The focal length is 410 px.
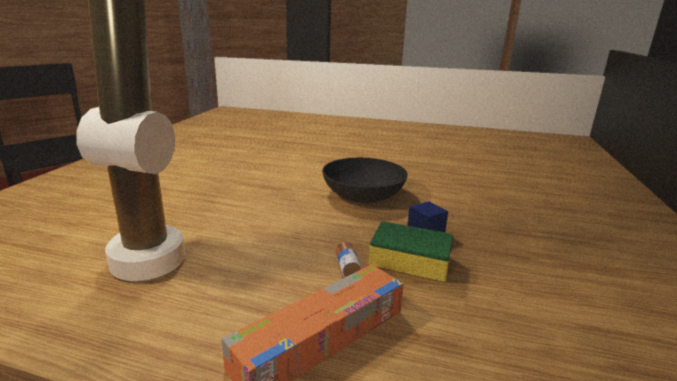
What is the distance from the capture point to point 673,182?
763 millimetres

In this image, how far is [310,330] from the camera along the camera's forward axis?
1.262 ft

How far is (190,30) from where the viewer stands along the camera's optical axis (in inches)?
89.85

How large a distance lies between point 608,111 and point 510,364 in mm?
939

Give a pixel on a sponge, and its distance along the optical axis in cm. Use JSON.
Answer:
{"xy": [411, 250], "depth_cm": 52.9}

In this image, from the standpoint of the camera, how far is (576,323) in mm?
470

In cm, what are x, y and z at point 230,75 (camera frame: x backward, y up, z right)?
(-141.2, 40.1, -37.6)

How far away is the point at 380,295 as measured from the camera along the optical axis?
17.23 inches

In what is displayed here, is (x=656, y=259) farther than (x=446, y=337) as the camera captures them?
Yes

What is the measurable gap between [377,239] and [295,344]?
21.6 cm

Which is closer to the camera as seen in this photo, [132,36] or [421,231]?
[132,36]

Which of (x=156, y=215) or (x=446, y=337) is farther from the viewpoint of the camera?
(x=156, y=215)

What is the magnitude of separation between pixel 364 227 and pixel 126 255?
13.45 inches

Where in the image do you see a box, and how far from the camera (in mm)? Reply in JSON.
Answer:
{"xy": [309, 331], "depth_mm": 384}

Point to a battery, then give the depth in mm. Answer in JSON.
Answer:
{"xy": [347, 258], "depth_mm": 527}

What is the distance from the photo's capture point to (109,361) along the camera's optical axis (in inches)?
15.39

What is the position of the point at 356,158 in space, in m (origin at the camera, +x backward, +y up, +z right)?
(-0.825, 0.063, 0.035)

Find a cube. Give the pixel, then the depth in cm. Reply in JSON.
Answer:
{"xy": [428, 216], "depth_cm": 60.8}

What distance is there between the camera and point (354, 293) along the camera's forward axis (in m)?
0.44

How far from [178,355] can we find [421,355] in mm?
240

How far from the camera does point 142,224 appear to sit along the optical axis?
49.7cm
